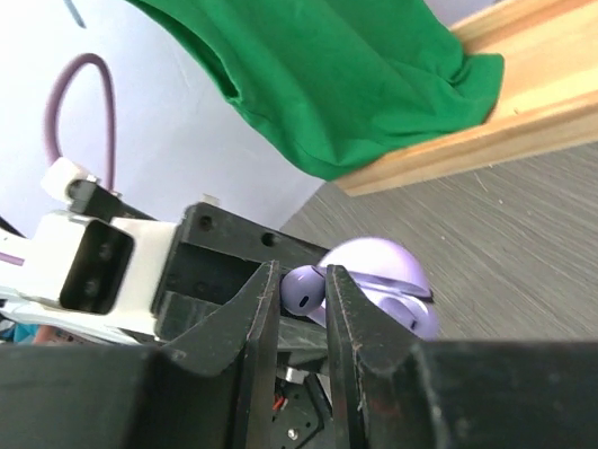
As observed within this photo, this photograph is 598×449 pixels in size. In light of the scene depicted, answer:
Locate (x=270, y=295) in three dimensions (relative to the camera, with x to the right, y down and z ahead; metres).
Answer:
(-0.007, 0.018, 0.111)

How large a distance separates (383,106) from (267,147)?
0.221 metres

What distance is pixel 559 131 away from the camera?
0.434m

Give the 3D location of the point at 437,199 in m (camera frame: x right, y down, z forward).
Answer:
(0.169, -0.031, 0.535)

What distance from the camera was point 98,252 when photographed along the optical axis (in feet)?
0.665

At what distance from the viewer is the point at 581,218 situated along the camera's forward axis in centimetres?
39.8

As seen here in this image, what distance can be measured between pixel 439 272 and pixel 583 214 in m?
0.148

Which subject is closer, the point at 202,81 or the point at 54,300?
the point at 54,300

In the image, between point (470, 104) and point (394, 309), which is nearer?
point (394, 309)

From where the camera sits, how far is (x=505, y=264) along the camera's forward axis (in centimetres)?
42.7

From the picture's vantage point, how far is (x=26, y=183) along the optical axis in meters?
0.650

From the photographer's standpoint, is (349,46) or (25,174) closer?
(349,46)

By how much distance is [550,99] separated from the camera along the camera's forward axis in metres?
0.489

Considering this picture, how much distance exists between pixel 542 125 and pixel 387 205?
0.701 feet

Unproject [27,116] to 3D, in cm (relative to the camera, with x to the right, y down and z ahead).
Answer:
(-37.3, -14.8, 61.0)

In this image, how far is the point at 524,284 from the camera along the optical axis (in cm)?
40.3

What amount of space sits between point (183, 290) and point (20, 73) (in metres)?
0.530

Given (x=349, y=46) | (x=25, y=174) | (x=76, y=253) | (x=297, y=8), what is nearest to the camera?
(x=76, y=253)

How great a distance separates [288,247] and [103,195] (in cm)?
9.2

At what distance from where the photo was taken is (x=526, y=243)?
1.387 feet

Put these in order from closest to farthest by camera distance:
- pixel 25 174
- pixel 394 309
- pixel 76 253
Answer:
pixel 394 309, pixel 76 253, pixel 25 174

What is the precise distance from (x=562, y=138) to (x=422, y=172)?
0.162 m

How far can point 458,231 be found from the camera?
1.597 ft
